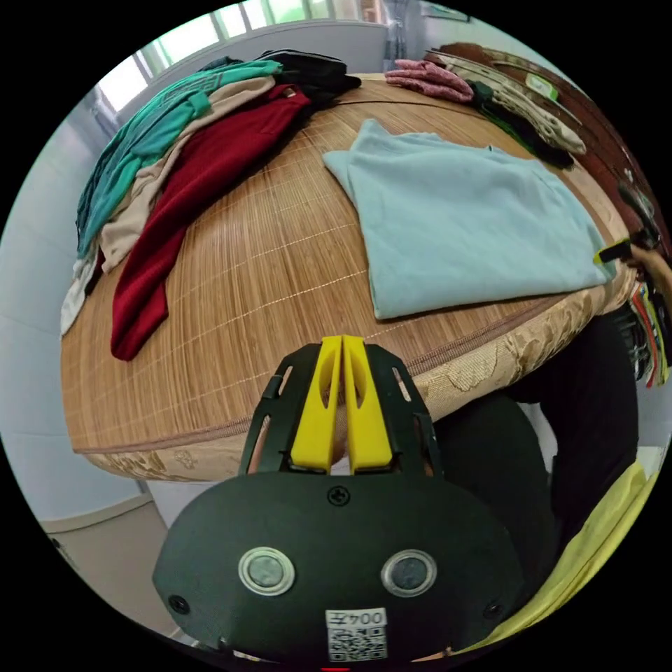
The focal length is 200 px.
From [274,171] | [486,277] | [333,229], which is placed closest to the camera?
[486,277]

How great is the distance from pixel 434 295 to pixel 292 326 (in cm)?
14.3

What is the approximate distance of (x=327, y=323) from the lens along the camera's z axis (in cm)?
19.3

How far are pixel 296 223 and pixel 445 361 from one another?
0.785 ft

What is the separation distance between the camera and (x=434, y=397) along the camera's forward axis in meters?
0.174

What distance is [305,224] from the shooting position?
0.224 m

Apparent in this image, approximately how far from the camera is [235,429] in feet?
0.587

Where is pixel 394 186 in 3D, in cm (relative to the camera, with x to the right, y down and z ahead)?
(7.1, -19.4, 19.6)

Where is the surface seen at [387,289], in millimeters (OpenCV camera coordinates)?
(46, -49, 176)

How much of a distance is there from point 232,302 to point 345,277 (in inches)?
5.21

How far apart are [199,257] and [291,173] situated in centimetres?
20.5

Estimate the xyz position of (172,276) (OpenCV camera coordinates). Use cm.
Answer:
(-26.0, -10.3, 23.5)

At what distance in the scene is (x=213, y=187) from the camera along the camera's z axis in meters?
0.235

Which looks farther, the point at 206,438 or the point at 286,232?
the point at 286,232

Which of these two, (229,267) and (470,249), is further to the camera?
(229,267)

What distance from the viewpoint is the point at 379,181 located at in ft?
0.647

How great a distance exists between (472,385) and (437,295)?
100 millimetres

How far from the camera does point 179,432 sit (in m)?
0.184

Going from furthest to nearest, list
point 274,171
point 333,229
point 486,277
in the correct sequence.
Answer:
point 274,171
point 333,229
point 486,277

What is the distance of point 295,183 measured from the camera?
248 millimetres

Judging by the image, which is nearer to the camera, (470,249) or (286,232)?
(470,249)

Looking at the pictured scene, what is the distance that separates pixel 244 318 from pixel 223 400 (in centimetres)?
9.3

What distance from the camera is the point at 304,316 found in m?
0.197
